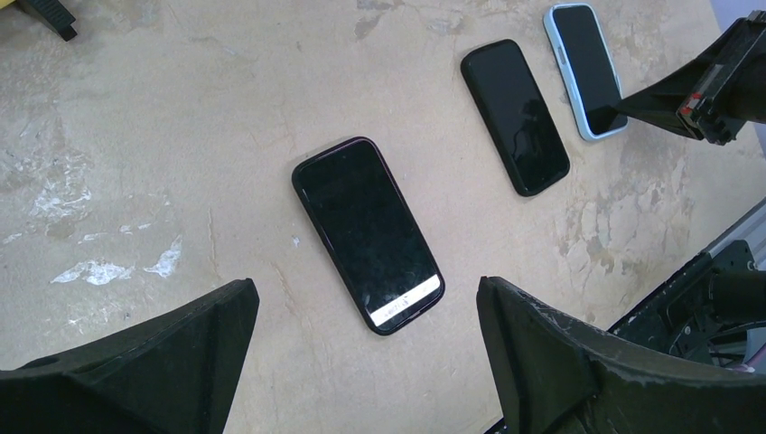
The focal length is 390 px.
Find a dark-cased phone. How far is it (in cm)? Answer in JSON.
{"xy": [368, 233], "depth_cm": 31.0}
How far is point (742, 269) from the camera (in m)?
0.508
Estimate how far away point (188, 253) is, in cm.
26.5
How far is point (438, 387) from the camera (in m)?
0.330
